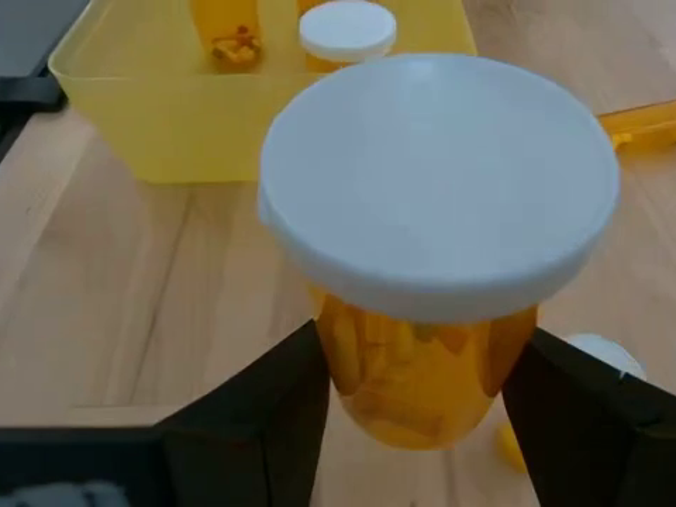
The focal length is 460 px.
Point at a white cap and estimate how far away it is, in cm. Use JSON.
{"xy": [438, 188], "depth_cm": 5.5}
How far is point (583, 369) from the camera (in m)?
0.08
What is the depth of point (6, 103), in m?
0.28
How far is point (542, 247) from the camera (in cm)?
5.0
